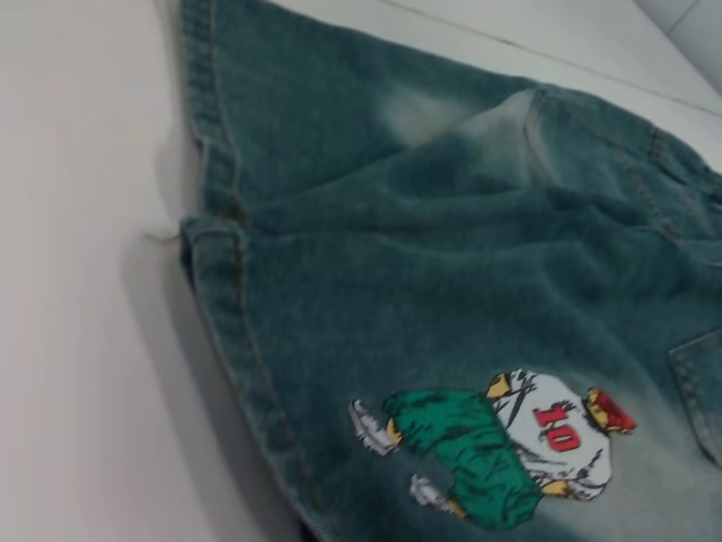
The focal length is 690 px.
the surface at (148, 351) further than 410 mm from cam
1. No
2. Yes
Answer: 1
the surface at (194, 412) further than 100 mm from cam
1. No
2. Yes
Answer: 2
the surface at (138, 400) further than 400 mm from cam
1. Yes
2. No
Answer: 2
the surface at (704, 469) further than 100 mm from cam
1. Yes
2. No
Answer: 1
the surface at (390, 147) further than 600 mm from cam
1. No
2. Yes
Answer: 1
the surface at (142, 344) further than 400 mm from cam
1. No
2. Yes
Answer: 1
